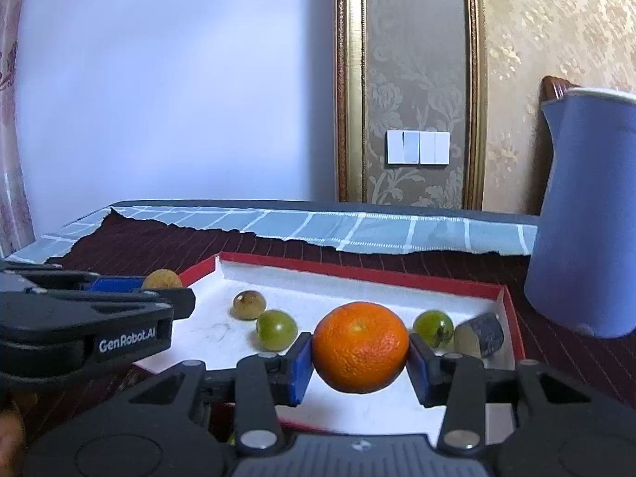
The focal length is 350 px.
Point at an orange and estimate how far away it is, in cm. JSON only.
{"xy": [359, 347], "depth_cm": 12.2}
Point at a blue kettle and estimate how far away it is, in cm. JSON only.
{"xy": [603, 212], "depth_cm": 25.2}
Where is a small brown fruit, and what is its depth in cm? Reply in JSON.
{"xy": [249, 304], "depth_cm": 30.3}
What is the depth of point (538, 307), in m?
0.33
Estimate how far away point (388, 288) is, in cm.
33.6
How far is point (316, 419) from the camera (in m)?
0.21
